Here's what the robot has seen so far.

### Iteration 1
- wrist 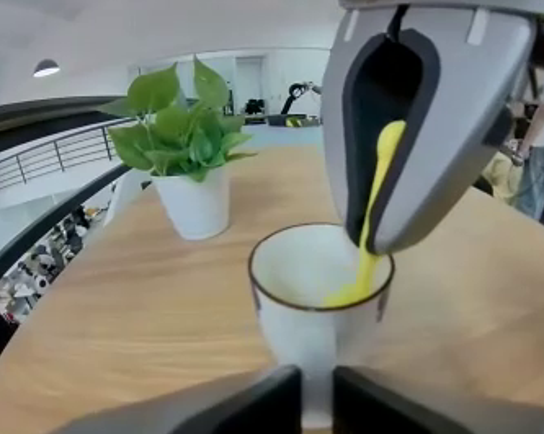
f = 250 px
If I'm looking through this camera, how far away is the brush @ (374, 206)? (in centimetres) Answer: 9.8 centimetres
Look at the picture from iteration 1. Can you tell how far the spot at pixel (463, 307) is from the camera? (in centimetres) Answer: 18.7 centimetres

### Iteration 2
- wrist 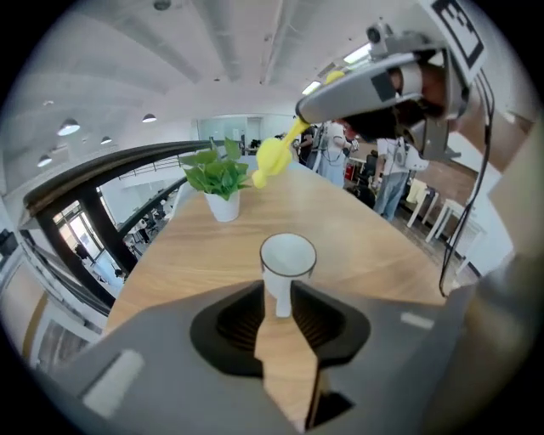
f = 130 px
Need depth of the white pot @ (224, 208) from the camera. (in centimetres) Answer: 35.7 centimetres
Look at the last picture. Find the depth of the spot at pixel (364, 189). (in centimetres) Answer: 208.7 centimetres
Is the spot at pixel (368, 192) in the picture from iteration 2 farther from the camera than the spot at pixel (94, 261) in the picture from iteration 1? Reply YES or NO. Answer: YES
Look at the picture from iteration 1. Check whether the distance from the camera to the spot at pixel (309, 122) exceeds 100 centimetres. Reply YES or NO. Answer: YES
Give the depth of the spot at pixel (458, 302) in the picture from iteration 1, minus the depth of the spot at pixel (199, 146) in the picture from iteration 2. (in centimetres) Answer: -66.9 centimetres
